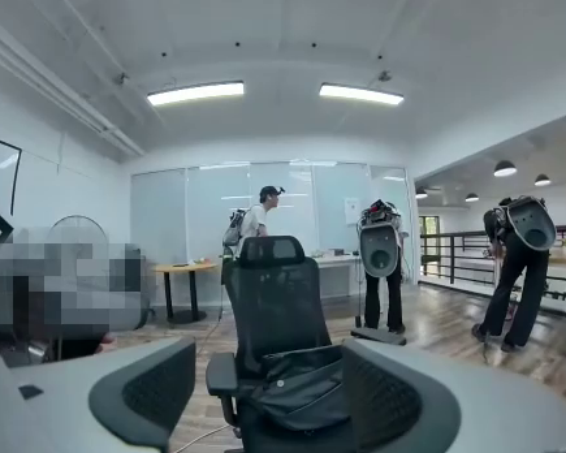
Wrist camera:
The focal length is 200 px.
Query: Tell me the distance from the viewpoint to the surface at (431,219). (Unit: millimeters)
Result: Looks like 3835 mm.
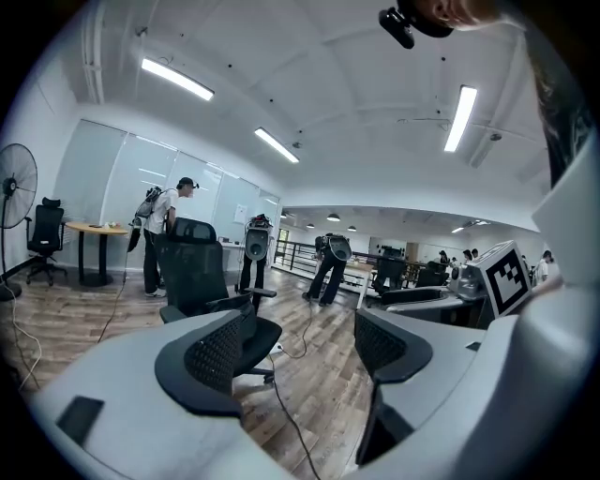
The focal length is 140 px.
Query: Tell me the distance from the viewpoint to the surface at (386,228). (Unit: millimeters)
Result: Looks like 5294 mm.
